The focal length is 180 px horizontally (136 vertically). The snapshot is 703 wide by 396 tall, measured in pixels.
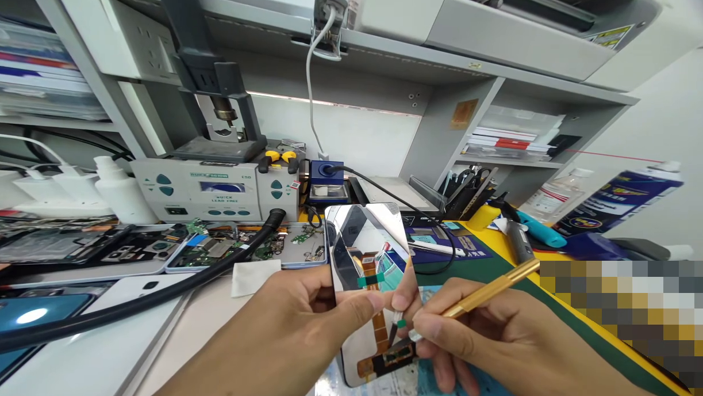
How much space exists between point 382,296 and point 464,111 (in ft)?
1.34

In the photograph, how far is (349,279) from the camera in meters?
0.15

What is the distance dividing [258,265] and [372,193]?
0.25 meters

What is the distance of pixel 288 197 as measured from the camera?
0.27 m

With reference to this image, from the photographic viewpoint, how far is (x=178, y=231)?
26.6 cm

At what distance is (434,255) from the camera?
289mm

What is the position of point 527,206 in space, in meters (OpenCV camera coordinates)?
(0.452, 0.028, 0.467)

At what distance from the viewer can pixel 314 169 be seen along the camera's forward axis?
383 mm

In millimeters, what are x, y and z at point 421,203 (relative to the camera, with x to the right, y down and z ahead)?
(138, 14, 361)

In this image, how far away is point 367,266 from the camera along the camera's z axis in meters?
0.15

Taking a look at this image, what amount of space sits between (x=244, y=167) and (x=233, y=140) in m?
0.08

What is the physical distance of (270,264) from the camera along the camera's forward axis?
22.3cm

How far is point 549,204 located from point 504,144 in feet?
0.78

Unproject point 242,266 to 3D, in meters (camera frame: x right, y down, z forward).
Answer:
(-0.122, 0.102, 0.210)

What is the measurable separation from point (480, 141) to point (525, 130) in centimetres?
10.8

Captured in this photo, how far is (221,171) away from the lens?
0.24 meters

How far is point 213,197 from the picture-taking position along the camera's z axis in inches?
10.00

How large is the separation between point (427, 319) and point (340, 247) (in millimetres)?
85
